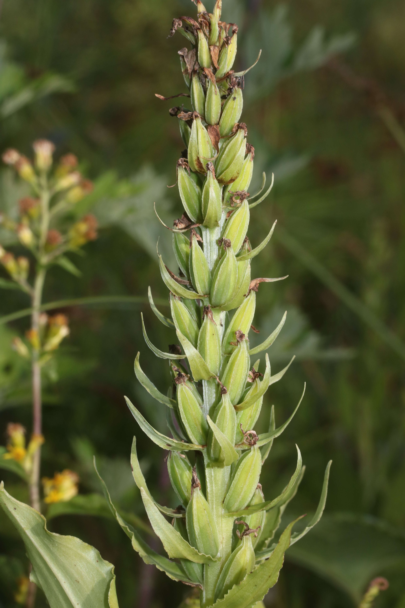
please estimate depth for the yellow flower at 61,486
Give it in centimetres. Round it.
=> about 17 centimetres
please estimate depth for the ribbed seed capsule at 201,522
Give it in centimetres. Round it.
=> about 12 centimetres
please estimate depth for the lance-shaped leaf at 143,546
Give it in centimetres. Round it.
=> about 13 centimetres
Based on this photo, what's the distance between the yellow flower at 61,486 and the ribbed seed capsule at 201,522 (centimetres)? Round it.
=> about 6 centimetres
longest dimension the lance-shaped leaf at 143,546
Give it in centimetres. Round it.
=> about 3 centimetres
